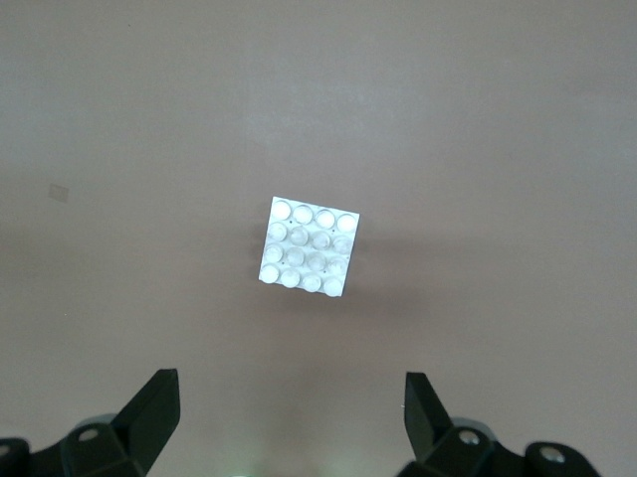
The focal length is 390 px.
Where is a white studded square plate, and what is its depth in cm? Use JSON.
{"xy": [309, 247], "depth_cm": 56.2}
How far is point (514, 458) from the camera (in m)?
0.107
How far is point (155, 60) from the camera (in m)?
0.532
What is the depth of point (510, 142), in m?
0.535
